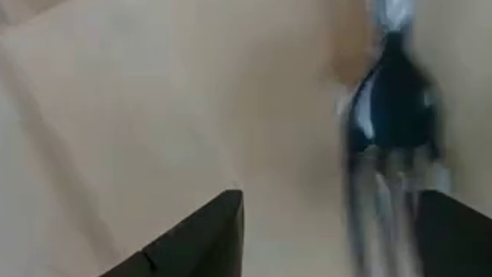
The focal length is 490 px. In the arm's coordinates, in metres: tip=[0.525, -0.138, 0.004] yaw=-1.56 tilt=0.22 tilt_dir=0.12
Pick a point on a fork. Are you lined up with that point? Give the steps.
Fork: pixel (390, 136)
Spot straight below the gripper: (339, 210)
Gap right in the picture ≈ 0.010 m
Gap up in the picture ≈ 0.018 m
Picture right, in the arm's axes = (cos(yaw), sin(yaw)) = (cos(-1.56), sin(-1.56)) = (0.011, -1.000)
Picture up, in the arm's axes = (-sin(yaw), cos(yaw)) = (1.000, 0.011)
Move = gap right × picture right + gap up × picture up = 0.010 × (0.011, -1.000) + 0.018 × (1.000, 0.011) = (0.018, -0.010) m
New position = tip + move = (0.525, -0.138) + (0.018, -0.010) = (0.543, -0.148) m
Length of the move = √(0.018² + (-0.010)²) = 0.021 m
Lined up (within 0.02 m)? 0.021 ≥ 0.02, so no
